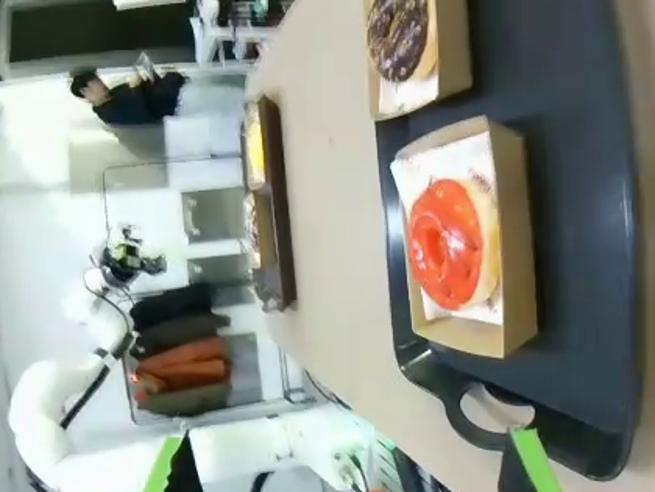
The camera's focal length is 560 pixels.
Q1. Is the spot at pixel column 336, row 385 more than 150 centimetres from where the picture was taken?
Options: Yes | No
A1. No

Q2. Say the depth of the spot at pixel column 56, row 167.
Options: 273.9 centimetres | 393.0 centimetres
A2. 393.0 centimetres

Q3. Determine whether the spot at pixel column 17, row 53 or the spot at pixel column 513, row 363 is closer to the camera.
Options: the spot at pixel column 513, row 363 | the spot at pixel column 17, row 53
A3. the spot at pixel column 513, row 363

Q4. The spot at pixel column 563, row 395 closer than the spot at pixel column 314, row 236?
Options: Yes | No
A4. Yes

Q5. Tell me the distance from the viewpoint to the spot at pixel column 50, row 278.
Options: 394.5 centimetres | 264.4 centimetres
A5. 394.5 centimetres

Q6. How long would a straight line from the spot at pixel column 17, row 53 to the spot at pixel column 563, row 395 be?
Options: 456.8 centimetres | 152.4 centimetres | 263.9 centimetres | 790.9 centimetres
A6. 456.8 centimetres

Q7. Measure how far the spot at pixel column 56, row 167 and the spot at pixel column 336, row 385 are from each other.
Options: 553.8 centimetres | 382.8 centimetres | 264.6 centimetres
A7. 382.8 centimetres

